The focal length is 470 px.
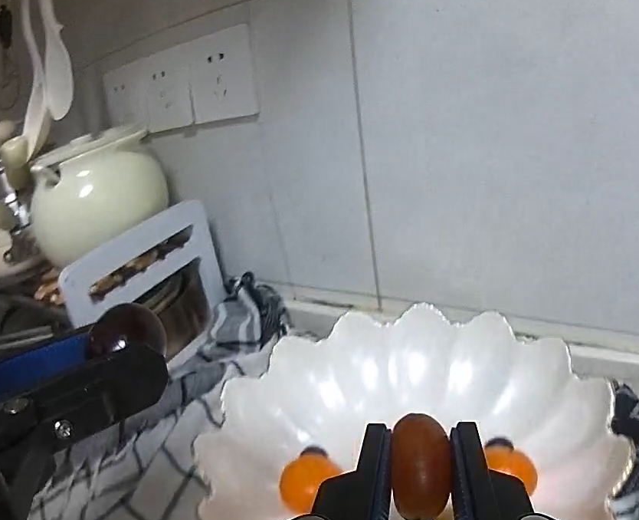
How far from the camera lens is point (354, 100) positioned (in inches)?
15.21

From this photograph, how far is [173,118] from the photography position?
1.648ft

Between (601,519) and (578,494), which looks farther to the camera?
(578,494)

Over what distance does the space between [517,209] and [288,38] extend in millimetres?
250

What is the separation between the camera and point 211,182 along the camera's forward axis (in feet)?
1.694

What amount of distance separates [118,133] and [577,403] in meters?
0.474

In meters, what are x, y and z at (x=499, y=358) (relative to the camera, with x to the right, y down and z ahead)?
(0.147, 0.081, 0.362)

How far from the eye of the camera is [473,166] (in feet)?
1.158

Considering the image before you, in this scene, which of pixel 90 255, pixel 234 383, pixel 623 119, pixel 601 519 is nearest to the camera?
pixel 601 519

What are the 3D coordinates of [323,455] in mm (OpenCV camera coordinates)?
(-1, 147, 337)

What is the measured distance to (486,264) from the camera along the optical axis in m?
0.382

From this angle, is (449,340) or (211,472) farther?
(449,340)

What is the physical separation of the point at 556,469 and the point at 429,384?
13.4 centimetres

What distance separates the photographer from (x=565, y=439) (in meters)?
0.286

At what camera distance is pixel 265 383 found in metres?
0.368

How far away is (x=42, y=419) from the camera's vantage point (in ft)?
0.318

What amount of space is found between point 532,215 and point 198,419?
337 millimetres
